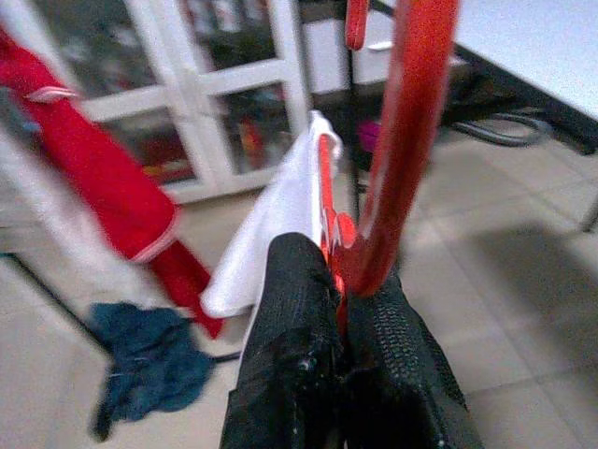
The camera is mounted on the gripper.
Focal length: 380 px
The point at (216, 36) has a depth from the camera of 104.9 centimetres.
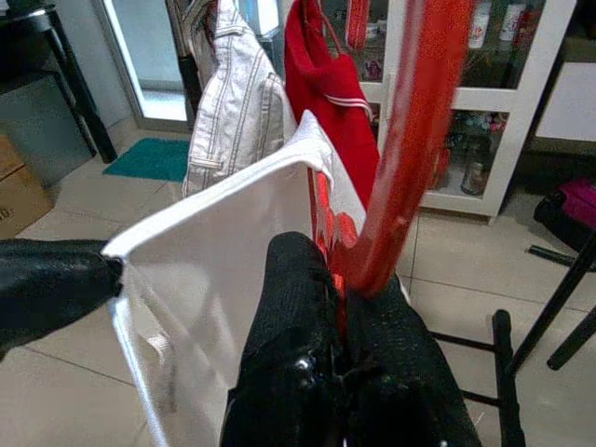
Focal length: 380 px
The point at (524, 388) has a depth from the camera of 88.2 centimetres.
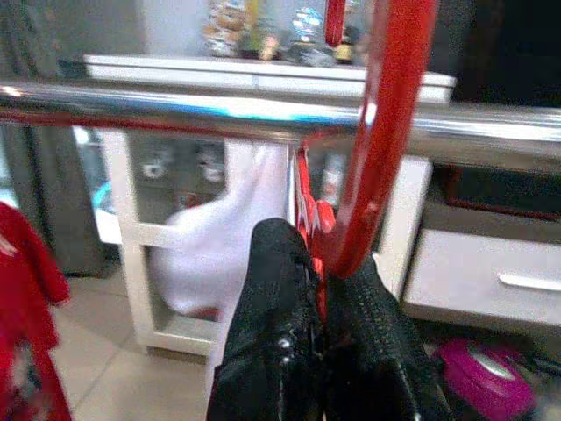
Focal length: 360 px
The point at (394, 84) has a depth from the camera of 6.0 centimetres.
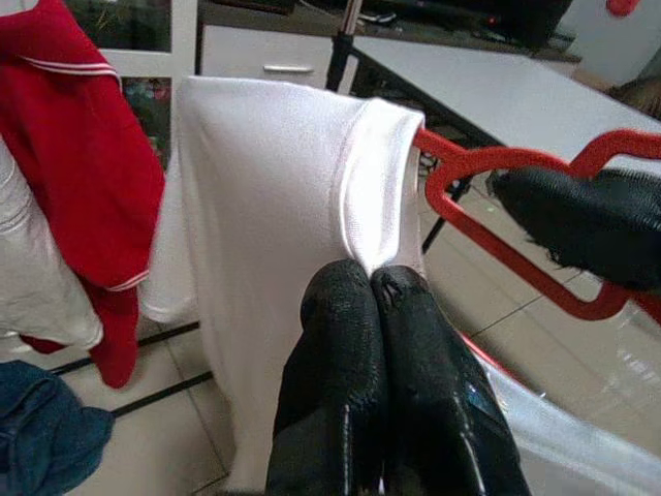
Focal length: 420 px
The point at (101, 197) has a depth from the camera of 42.2 centimetres.
